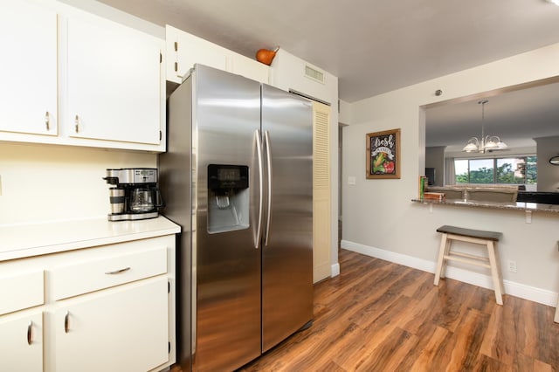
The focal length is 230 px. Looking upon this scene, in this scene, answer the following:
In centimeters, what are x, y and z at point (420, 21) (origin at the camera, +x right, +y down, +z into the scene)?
(114, -134, 187)

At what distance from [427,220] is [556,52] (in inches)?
79.7

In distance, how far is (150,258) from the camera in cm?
129

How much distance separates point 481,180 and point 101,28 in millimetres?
12871

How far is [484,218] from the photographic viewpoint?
2.64 m

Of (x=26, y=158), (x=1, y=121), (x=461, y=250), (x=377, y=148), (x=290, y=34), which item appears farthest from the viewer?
(x=377, y=148)

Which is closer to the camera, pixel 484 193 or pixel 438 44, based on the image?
pixel 438 44

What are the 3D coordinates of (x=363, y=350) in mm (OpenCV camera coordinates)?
(596, 1165, 1628)

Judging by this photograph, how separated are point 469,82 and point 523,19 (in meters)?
0.87

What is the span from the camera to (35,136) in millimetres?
1240

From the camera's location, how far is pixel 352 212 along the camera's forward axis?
3.85 m

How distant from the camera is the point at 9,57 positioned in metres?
1.16

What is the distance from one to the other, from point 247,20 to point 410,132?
8.15 feet

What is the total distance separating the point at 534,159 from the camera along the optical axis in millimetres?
8734

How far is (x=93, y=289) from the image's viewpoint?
1132 mm

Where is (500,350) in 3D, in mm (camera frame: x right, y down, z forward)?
(1568, 1166, 1630)

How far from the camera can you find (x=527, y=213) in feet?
7.73

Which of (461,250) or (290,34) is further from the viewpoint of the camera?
(461,250)

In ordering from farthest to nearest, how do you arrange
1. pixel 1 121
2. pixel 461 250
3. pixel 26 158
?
1. pixel 461 250
2. pixel 26 158
3. pixel 1 121

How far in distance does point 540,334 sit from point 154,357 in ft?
9.22

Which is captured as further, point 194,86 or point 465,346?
point 465,346

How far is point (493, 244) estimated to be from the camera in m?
2.34

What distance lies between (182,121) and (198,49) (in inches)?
31.2
